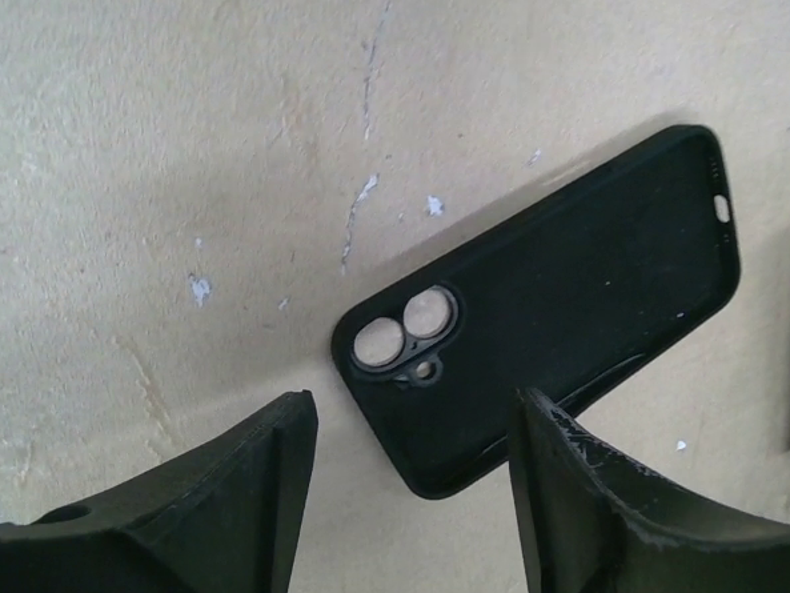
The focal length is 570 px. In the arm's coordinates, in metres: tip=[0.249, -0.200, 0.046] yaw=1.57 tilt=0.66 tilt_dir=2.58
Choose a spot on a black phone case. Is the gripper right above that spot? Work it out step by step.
Black phone case: at (589, 281)
Where the gripper would land: (372, 353)
Offset right in the image ≈ 0.079 m
Offset up in the image ≈ 0.017 m
Image right, in the arm's axes = (cos(yaw), sin(yaw)) = (cos(1.57), sin(1.57)) = (0.001, 1.000)
Image up, in the arm's axes = (-sin(yaw), cos(yaw)) = (-1.000, 0.001)
Move = offset right × image right + offset up × image up = 0.079 × (0.001, 1.000) + 0.017 × (-1.000, 0.001) = (-0.017, 0.079) m
New position = tip + move = (0.249, -0.200) + (-0.017, 0.079) = (0.232, -0.121) m
Distance to move = √((-0.017)² + 0.079²) = 0.081 m
Lined up (within 0.02 m)? 0.081 ≥ 0.02, so no
